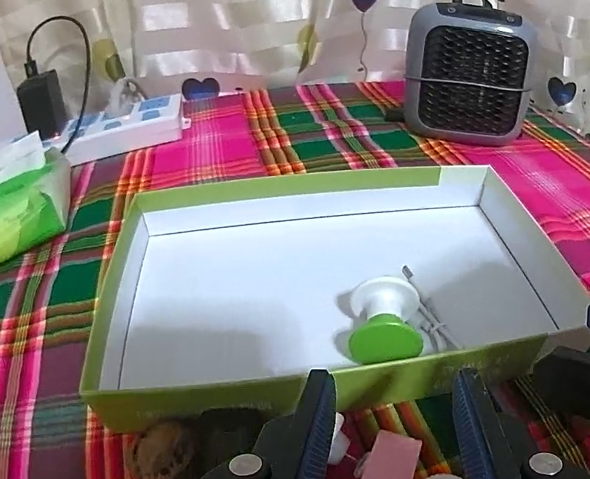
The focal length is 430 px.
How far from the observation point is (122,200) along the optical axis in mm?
335

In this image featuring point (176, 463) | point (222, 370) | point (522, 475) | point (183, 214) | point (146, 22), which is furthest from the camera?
point (146, 22)

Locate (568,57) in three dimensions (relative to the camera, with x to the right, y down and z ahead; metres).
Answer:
(0.369, -0.271, 0.484)

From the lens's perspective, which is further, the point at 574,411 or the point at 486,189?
the point at 486,189

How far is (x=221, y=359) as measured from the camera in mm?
210

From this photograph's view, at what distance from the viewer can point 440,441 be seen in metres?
0.165

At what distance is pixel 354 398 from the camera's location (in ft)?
0.566

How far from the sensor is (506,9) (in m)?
0.484

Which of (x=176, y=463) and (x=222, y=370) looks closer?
(x=176, y=463)

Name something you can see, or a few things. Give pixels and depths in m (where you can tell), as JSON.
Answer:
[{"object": "plaid desk", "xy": [7, 427]}, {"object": "green-and-white spool", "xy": [383, 318], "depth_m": 0.185}, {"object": "grey fan", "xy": [467, 75], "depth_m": 0.343}, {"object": "green box", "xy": [253, 402], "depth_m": 0.166}]

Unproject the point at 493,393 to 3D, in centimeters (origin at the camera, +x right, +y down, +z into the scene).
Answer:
(9.2, 7.3, 18.0)

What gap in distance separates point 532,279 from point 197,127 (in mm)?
355

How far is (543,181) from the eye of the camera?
0.333 meters

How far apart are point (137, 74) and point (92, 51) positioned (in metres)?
0.066

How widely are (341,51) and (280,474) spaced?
1.672 ft

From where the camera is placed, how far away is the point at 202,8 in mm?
428

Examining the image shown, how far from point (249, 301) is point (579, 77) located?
586mm

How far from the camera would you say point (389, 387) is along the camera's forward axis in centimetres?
17.1
